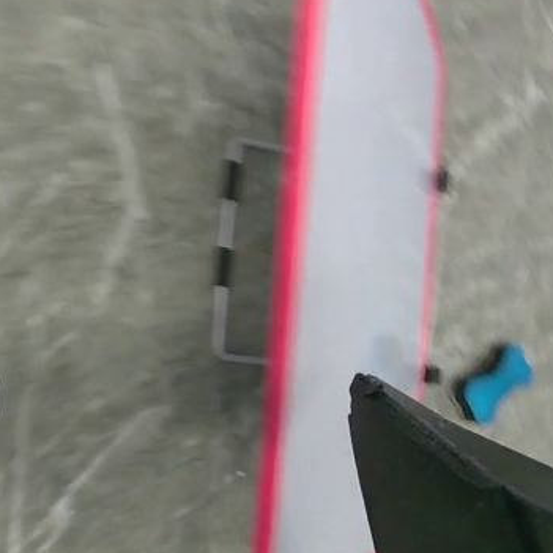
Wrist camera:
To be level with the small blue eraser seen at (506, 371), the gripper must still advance 19.6 cm.
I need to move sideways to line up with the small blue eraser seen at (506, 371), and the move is 25.1 cm right.
